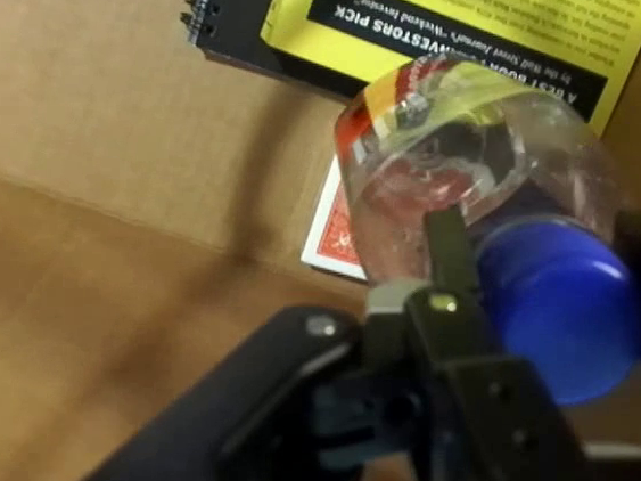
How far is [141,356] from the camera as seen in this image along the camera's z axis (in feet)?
0.886

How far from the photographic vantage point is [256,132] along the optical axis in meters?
0.364

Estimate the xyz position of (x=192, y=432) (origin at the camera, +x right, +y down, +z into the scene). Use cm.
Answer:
(-1.5, 2.2, 10.0)

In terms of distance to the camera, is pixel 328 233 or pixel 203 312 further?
pixel 328 233

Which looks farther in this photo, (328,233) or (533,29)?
(328,233)

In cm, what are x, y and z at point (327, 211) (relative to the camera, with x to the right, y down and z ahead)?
(0.3, -1.3, 36.1)

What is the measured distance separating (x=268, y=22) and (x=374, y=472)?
0.574 ft

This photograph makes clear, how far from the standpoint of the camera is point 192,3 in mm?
338

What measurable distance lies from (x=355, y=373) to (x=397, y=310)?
0.057 feet

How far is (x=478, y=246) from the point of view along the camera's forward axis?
162 millimetres

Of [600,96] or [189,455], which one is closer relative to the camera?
[189,455]

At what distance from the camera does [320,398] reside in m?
0.114

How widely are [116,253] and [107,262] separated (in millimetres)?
11

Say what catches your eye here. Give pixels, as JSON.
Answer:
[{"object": "bottle", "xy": [479, 160]}]

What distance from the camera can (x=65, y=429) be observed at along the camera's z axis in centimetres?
22.2

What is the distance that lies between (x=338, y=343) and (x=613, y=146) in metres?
0.236

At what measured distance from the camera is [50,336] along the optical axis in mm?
261

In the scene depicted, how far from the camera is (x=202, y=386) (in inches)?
4.28
